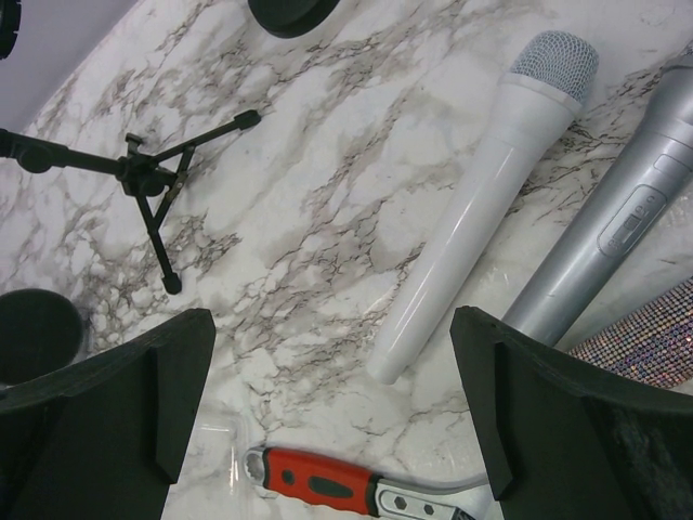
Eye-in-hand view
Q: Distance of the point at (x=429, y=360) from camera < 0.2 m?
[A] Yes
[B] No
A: B
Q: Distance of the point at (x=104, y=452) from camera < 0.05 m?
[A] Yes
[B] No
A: B
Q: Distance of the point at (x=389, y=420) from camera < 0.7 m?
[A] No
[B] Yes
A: B
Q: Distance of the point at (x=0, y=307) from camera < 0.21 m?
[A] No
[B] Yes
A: A
